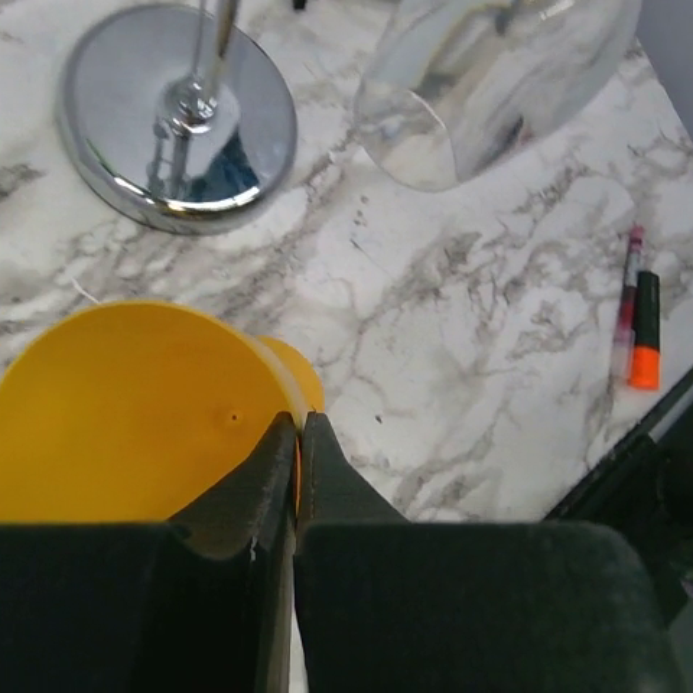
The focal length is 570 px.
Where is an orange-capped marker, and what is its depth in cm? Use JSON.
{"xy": [647, 316], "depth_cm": 48.0}
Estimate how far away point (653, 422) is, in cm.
48.6
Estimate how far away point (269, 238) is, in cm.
37.6
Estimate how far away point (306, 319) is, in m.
0.38
